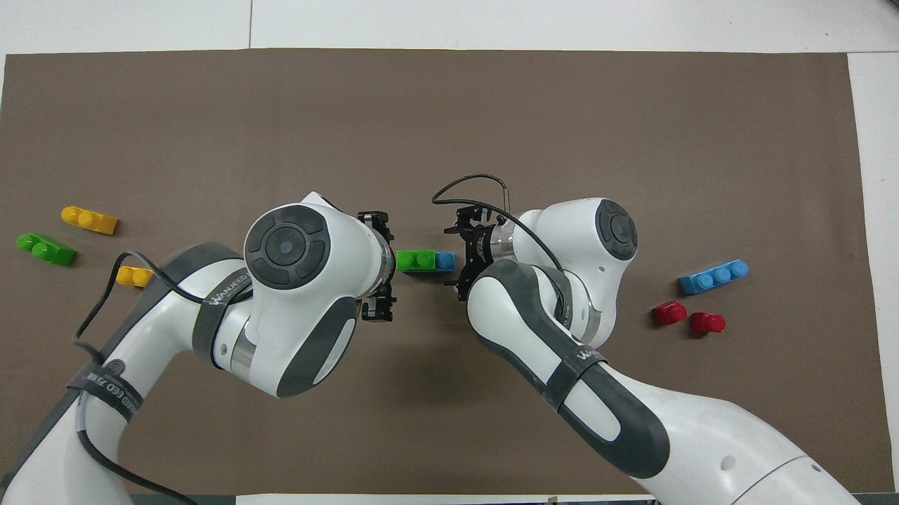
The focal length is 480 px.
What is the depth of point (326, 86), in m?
0.892
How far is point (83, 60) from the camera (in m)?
0.913
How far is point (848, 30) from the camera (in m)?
0.910
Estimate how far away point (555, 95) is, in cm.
89.0
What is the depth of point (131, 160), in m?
0.880
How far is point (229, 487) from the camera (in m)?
0.805
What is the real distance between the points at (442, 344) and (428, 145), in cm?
36.1
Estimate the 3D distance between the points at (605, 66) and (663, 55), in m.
0.108
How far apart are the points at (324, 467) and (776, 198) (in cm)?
93.1
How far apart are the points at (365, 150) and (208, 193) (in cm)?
29.4
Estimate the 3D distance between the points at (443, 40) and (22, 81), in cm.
80.2
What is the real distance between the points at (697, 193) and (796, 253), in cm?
19.7
